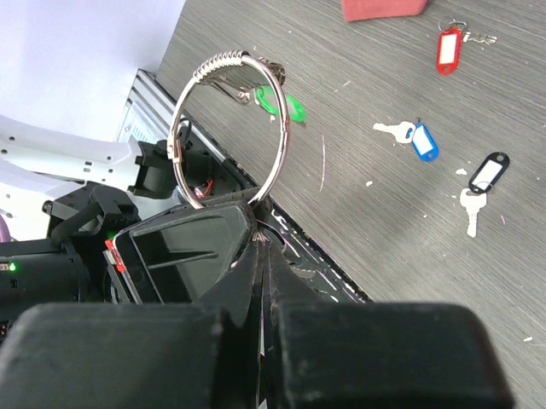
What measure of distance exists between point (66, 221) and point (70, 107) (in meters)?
0.543

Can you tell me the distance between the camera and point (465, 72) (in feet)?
1.189

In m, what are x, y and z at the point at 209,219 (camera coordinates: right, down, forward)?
(-0.029, 0.005, 0.165)

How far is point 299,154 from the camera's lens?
496 millimetres

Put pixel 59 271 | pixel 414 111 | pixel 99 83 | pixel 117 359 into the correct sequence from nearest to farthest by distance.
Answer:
1. pixel 117 359
2. pixel 59 271
3. pixel 414 111
4. pixel 99 83

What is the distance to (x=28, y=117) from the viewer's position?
65.8 cm

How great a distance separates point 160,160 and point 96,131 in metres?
0.378

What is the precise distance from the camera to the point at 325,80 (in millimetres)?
465

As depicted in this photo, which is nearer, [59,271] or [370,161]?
[59,271]

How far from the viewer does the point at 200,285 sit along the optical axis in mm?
191

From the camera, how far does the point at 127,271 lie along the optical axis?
186 millimetres

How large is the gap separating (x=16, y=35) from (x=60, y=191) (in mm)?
447

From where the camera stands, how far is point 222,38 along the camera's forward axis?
584 mm

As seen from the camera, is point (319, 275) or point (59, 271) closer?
point (59, 271)

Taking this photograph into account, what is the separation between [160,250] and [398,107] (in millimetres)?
341

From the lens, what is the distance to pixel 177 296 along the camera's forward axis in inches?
7.80

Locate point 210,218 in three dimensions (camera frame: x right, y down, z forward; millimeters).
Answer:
(-28, 5, 165)
